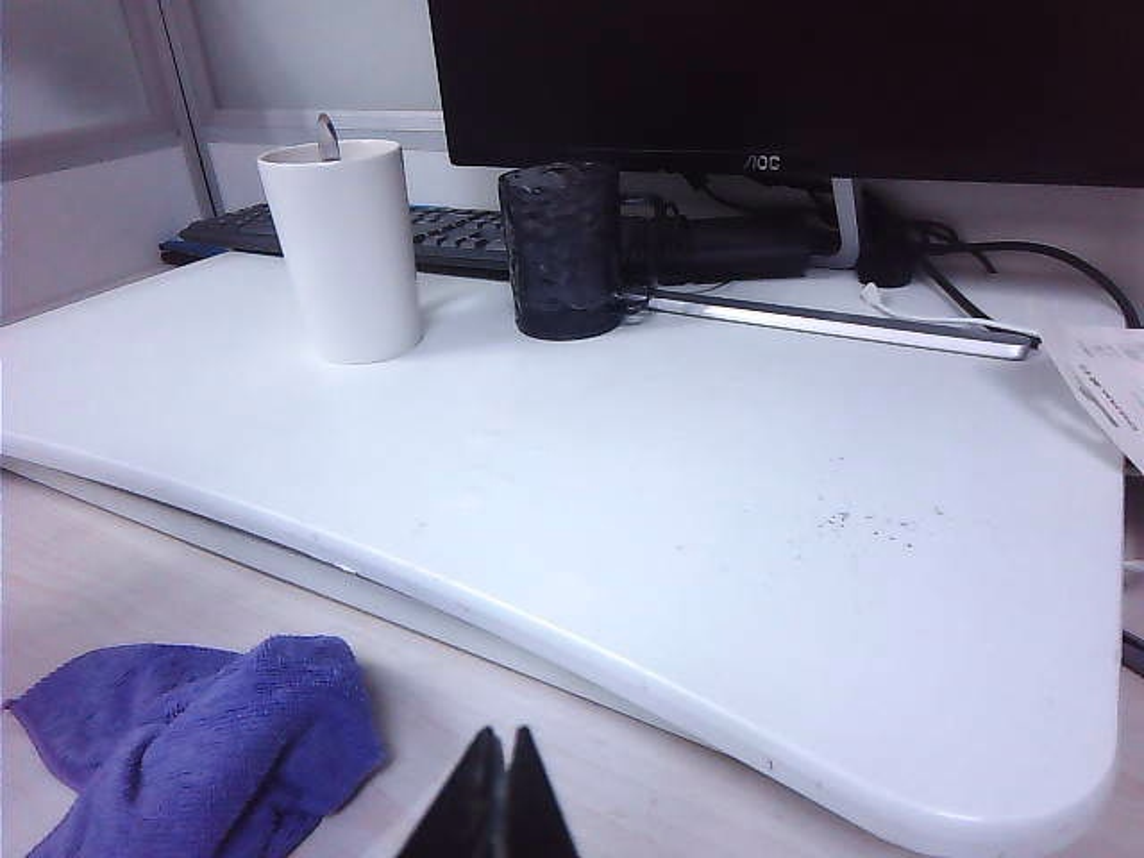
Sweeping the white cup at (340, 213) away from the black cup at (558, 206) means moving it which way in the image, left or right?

Left

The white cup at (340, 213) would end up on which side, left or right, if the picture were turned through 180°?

Right

